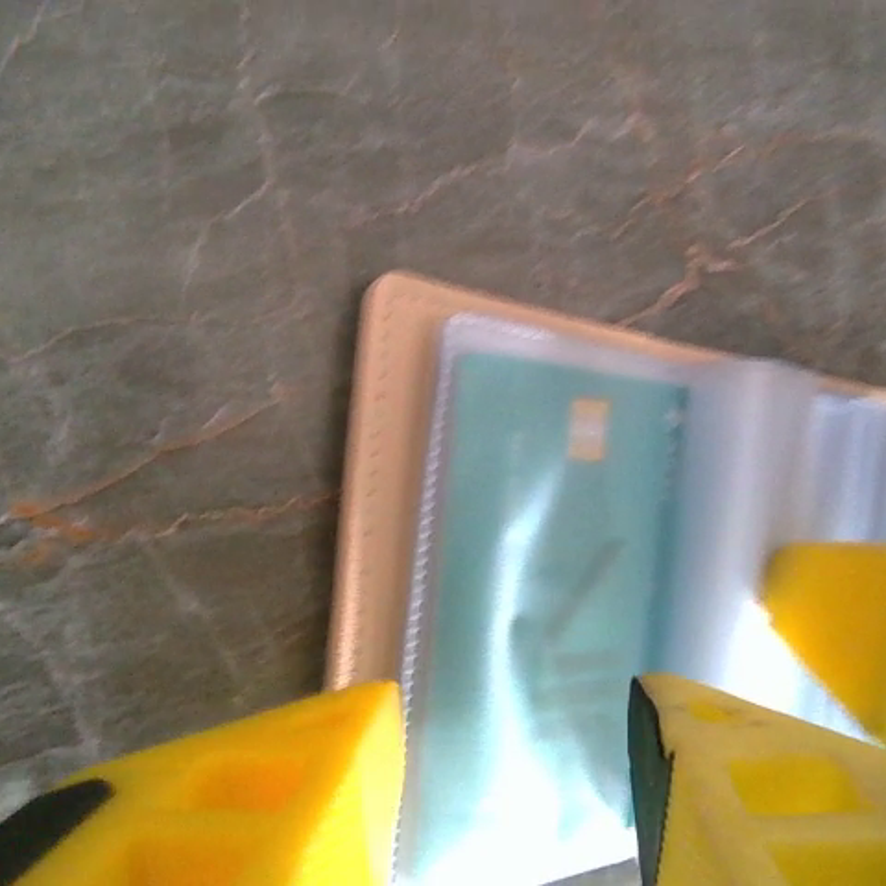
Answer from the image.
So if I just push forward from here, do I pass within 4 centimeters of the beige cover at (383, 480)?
Yes.
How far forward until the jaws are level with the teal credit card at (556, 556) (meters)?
0.038 meters.
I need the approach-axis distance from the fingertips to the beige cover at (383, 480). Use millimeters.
33 millimeters.
